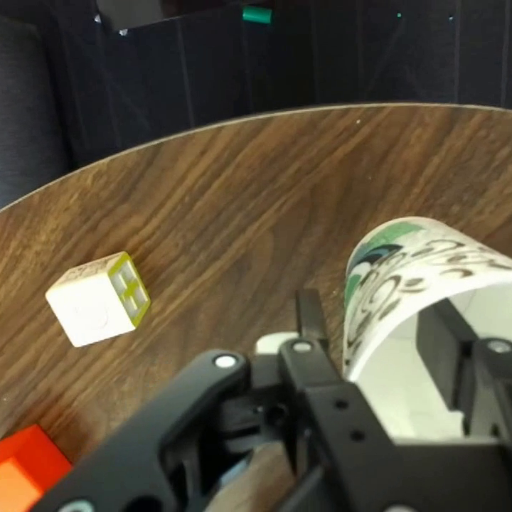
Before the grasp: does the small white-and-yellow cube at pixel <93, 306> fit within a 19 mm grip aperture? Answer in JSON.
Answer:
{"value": false}
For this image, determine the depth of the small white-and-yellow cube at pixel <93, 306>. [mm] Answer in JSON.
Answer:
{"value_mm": 229}
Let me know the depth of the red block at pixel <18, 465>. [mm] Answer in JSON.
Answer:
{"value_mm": 261}
